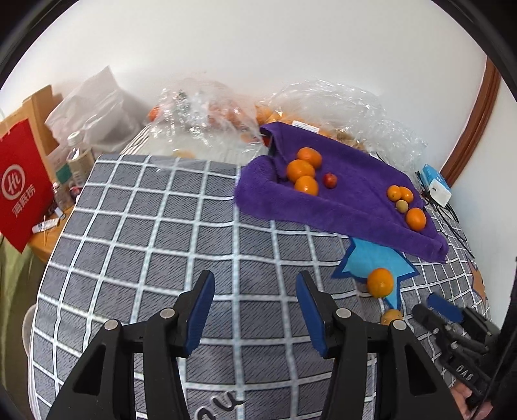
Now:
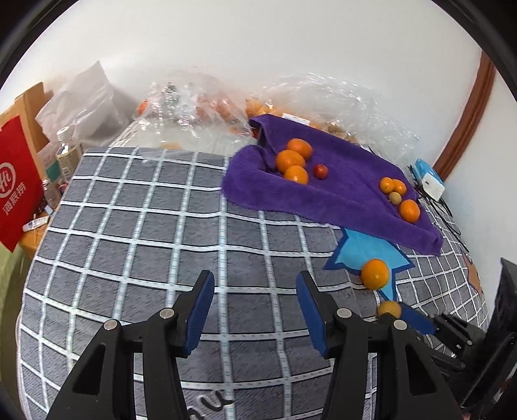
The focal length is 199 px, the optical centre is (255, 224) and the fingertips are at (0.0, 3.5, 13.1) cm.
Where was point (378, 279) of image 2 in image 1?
[383, 287]
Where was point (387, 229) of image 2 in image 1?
[394, 238]
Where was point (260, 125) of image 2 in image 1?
[271, 134]
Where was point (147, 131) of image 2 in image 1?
[159, 138]
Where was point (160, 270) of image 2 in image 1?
[175, 278]
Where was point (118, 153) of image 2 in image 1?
[131, 160]
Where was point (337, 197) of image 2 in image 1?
[345, 207]
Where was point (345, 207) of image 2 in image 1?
[353, 217]
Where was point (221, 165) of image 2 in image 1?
[233, 174]
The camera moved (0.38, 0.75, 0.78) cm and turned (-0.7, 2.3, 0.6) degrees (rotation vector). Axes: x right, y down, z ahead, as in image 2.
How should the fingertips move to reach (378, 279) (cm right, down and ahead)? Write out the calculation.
Match in image 1: (383, 287)
Lens distortion: too large to triangulate
Estimated depth: about 17.1 cm
Right of the camera: about 12.7 cm
Down from the camera: about 5.7 cm
From the fingertips = (right, down, depth) - fingertips = (12.7, 5.7, 17.1) - (0.0, 3.5, 13.1) = (12.7, 2.2, 4.0) cm
Would the fingertips close on that exact spot? no
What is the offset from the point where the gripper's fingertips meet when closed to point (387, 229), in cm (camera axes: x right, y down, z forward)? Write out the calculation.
Match in image 1: (394, 238)
Lens distortion: too large to triangulate
Estimated depth: about 22.8 cm
Right of the camera: about 18.1 cm
Down from the camera: about 0.7 cm
From the fingertips = (right, down, depth) - fingertips = (18.1, 0.7, 22.8) - (0.0, 3.5, 13.1) = (18.1, -2.8, 9.7) cm
Would the fingertips close on that exact spot? no
